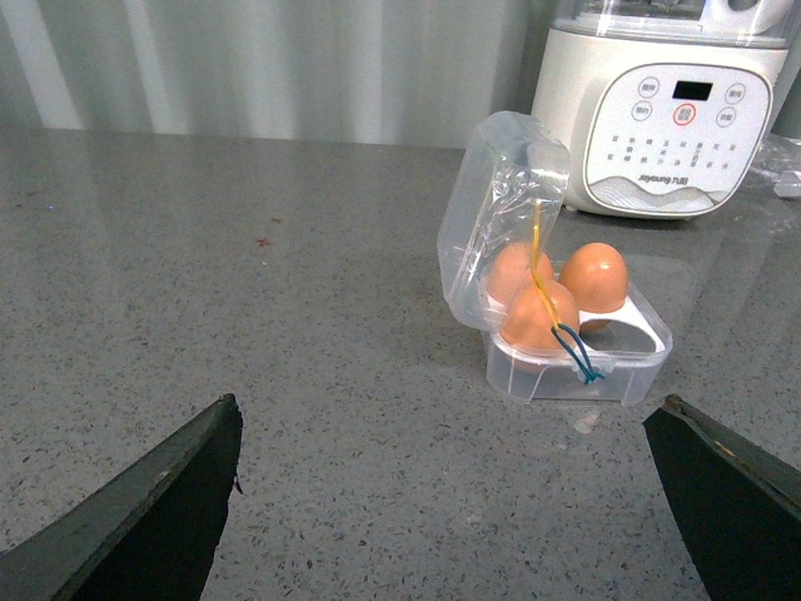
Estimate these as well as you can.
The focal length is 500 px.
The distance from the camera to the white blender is 43.0 centimeters.
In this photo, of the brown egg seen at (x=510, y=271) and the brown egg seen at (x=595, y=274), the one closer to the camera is the brown egg seen at (x=510, y=271).
